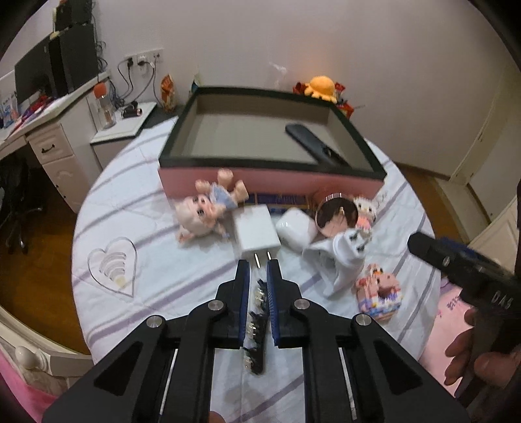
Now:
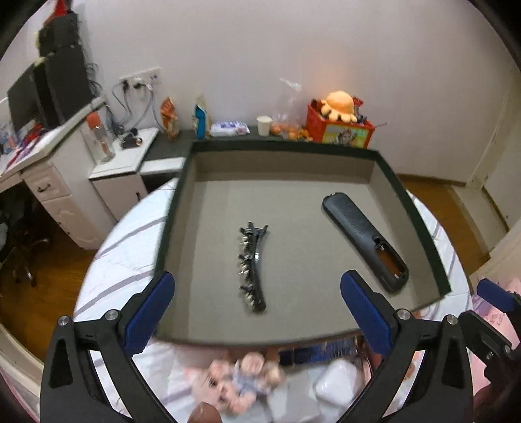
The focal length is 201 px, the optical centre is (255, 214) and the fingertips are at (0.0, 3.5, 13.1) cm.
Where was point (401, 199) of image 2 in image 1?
[350, 132]
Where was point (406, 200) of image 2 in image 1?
[354, 133]
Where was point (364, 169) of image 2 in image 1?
[321, 114]
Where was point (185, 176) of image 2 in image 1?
[188, 110]
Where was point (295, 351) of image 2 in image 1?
[257, 194]
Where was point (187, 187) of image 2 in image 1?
[188, 117]
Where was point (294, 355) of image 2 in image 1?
[257, 197]
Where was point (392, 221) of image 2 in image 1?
[341, 145]
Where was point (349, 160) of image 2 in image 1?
[308, 106]
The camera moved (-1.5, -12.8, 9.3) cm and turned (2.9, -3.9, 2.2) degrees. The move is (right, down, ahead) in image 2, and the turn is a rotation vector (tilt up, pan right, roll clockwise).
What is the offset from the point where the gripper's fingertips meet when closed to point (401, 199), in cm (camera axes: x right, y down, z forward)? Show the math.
In image 1: (350, 132)
Lens distortion: too large to triangulate
Estimated depth ~ 21.7 cm
Right of the camera ~ 19.5 cm
Down from the camera ~ -2.0 cm
Offset = (right, down, depth) - fingertips = (19.5, -2.0, 21.7) - (0.0, 3.5, 13.1) = (19.5, -5.5, 8.6) cm
Would closing now pinch that exact spot? no
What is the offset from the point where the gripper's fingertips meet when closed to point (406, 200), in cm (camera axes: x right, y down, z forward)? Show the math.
In image 1: (354, 133)
Lens distortion: too large to triangulate
Estimated depth ~ 20.7 cm
Right of the camera ~ 19.6 cm
Down from the camera ~ -1.8 cm
Offset = (right, down, depth) - fingertips = (19.6, -1.8, 20.7) - (0.0, 3.5, 13.1) = (19.6, -5.3, 7.6) cm
Would closing now pinch that exact spot? no
